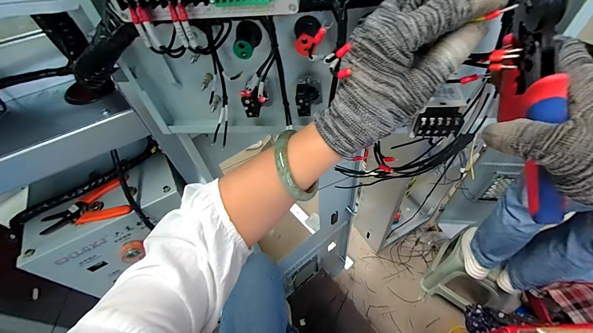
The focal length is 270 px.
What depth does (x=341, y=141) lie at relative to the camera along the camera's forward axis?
0.723 ft

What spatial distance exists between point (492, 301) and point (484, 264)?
297mm

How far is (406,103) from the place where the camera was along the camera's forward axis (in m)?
0.192

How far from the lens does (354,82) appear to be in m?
0.198

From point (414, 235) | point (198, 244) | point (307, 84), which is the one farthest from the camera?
point (414, 235)

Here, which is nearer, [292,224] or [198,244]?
[198,244]

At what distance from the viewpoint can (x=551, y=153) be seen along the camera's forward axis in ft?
0.533

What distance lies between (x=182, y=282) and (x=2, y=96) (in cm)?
41.5

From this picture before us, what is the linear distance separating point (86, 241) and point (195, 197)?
328mm

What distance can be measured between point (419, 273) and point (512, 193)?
87.7 cm

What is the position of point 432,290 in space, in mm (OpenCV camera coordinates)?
(771, 704, 1524)

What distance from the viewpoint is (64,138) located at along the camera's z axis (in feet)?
1.193

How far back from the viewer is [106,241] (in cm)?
48.1

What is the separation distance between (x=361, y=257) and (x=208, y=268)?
164.7 centimetres

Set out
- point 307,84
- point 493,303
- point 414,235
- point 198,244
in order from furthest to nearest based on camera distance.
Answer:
1. point 414,235
2. point 493,303
3. point 307,84
4. point 198,244

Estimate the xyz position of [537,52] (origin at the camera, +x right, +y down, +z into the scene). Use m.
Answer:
(0.152, -0.072, 0.169)

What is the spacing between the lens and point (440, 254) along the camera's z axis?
1587 millimetres

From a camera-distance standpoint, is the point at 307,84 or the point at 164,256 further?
the point at 307,84

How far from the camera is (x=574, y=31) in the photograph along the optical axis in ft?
0.793

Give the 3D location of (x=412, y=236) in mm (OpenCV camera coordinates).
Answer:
(778, 473, 1797)

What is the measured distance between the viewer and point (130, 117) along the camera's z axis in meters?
0.402

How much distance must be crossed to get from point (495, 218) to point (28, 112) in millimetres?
1395
